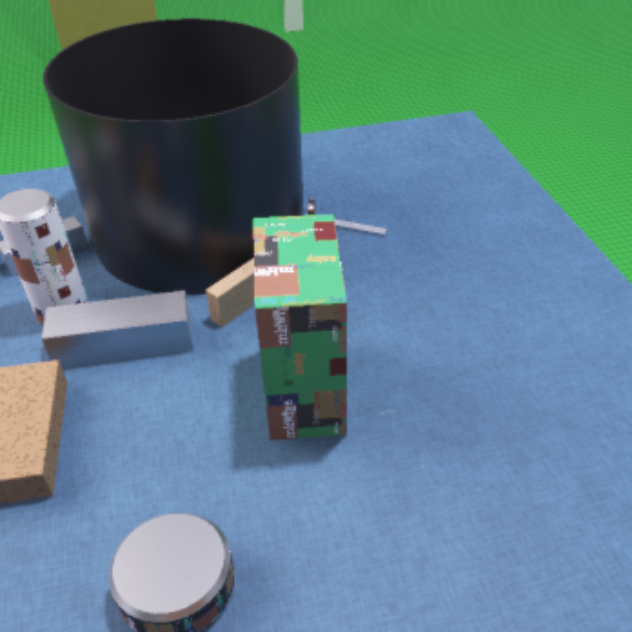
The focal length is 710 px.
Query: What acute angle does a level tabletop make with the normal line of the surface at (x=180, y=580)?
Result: 90°
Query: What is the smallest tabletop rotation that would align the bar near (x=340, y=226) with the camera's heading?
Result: 69°
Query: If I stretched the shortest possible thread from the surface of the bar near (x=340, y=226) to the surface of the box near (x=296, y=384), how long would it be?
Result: 7.5 inches
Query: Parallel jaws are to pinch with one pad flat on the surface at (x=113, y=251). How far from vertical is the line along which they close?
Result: 89°
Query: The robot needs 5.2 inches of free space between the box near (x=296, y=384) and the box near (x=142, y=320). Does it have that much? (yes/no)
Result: No
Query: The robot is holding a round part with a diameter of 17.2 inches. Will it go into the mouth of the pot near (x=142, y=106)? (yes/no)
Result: No
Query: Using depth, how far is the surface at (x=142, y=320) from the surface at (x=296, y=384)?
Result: 7.4 inches
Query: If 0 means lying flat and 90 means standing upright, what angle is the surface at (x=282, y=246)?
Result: 0°
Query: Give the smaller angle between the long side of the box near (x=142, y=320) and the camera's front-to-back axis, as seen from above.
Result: 82°
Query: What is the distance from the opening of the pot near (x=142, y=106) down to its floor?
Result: 7.6 inches
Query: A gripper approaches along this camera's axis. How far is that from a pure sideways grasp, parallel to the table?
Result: 42°
